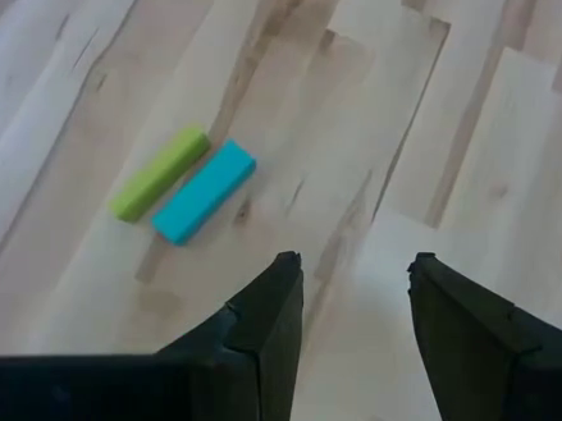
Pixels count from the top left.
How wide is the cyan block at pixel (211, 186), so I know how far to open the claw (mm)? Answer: 26 mm
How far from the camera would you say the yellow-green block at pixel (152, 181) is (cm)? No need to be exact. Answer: 27 cm
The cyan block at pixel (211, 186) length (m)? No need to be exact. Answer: 0.08 m
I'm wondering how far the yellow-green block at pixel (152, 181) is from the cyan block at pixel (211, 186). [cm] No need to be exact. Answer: 4 cm
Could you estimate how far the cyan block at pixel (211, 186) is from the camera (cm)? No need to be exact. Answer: 27 cm
